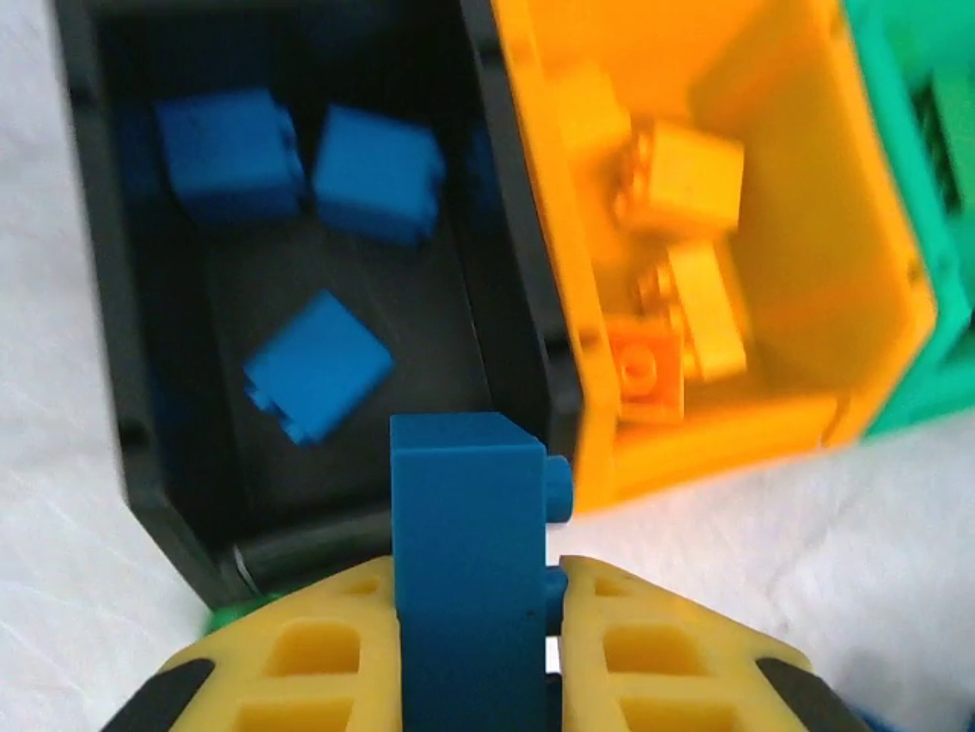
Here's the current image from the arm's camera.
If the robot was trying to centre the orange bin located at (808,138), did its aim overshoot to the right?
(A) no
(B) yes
A
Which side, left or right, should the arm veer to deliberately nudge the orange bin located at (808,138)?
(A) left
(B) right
B
